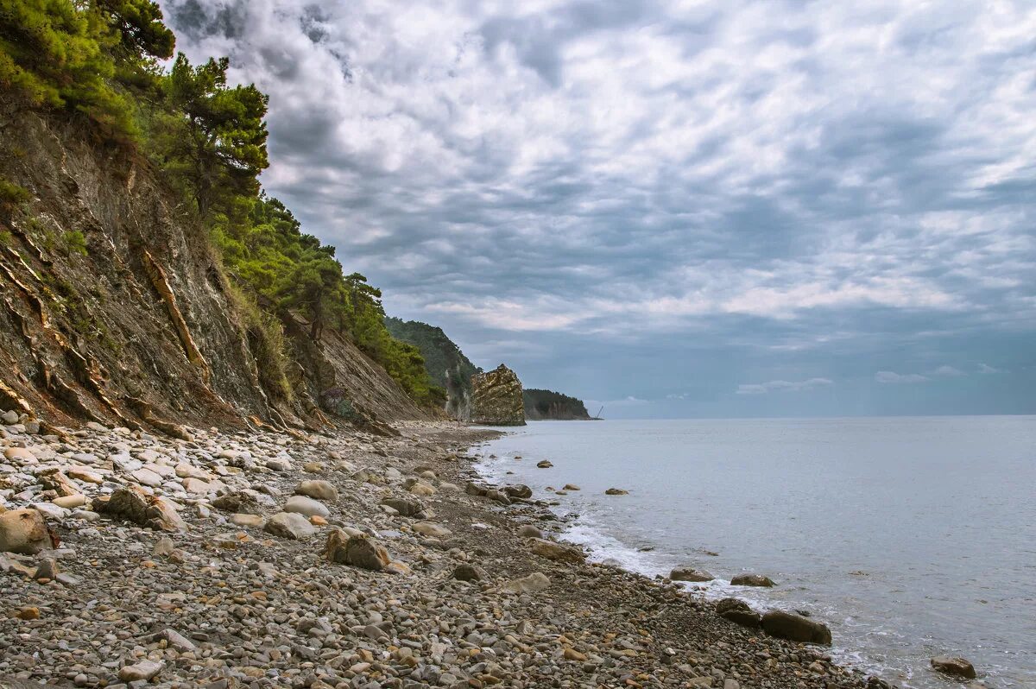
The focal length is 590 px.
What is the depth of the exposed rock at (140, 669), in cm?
439.5
